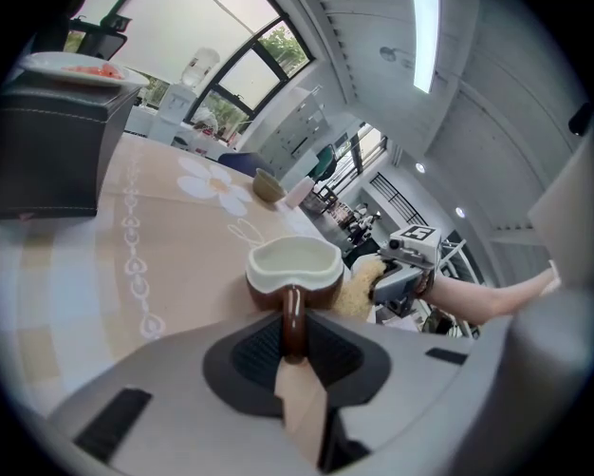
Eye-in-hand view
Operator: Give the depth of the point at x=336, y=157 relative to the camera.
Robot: Around 3.55 m.
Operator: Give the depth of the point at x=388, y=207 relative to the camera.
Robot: Around 4.70 m.
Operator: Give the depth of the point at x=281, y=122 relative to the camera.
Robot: Around 1.75 m.
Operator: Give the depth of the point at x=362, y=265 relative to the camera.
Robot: Around 0.16 m.
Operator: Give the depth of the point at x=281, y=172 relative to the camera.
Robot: Around 2.54 m.
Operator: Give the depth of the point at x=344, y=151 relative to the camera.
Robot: Around 3.69 m.
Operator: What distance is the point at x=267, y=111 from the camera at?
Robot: Around 1.90 m.
